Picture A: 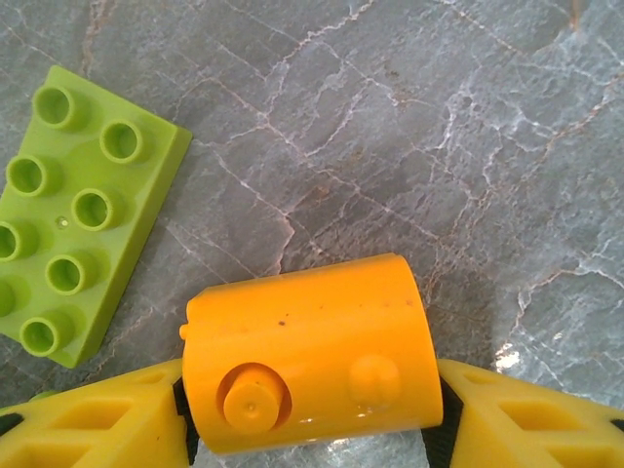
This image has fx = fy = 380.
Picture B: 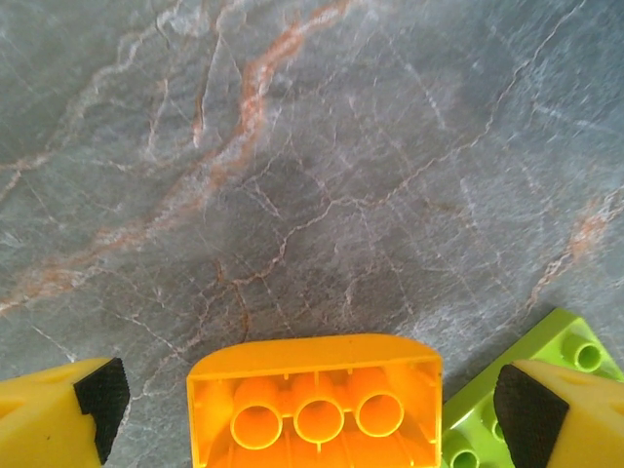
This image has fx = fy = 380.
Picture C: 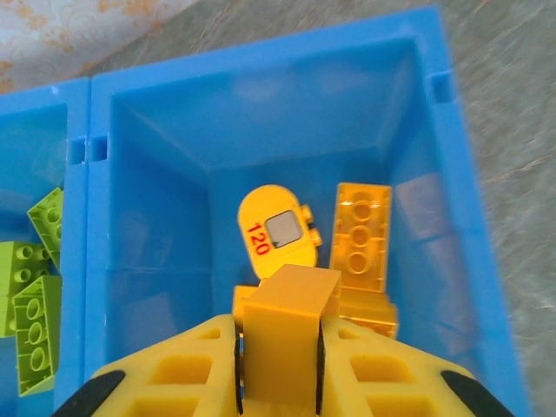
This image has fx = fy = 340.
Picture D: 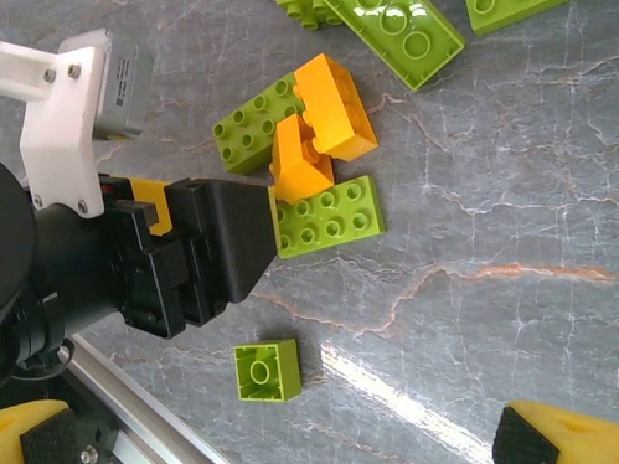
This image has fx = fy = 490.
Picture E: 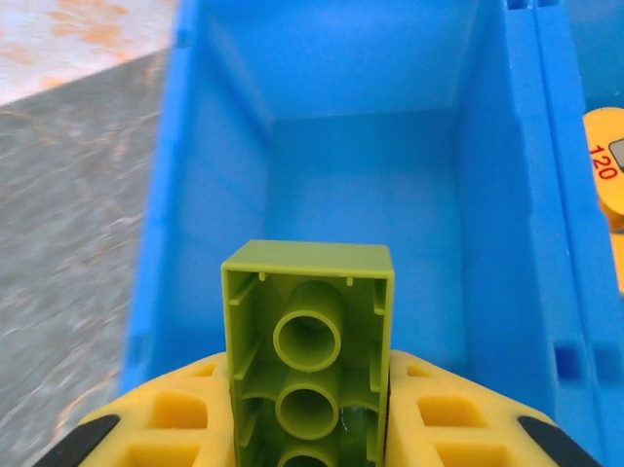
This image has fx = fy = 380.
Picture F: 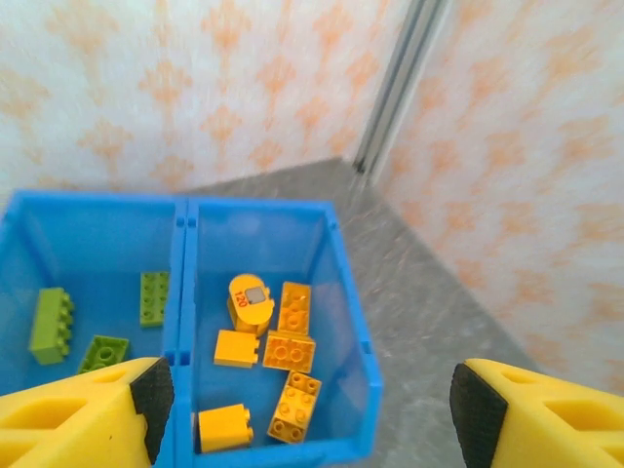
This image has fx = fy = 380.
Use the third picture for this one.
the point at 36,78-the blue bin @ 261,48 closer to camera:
the blue bin @ 261,48
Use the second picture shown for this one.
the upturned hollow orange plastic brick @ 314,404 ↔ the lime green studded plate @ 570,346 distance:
8.0 centimeters
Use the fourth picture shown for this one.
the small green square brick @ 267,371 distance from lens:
27.0 centimeters
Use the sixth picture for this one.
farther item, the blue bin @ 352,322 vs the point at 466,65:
the point at 466,65
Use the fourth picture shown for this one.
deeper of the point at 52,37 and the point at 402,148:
the point at 52,37
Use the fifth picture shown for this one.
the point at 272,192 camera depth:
26.3 centimeters
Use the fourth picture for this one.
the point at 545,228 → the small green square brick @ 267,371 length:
15.9 centimeters
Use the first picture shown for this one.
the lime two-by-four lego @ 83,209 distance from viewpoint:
8.5 centimeters
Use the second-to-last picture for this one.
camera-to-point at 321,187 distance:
25.9 centimeters
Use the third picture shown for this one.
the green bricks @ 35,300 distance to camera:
22.1 centimeters
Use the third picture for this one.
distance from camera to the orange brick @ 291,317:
8.0 centimeters
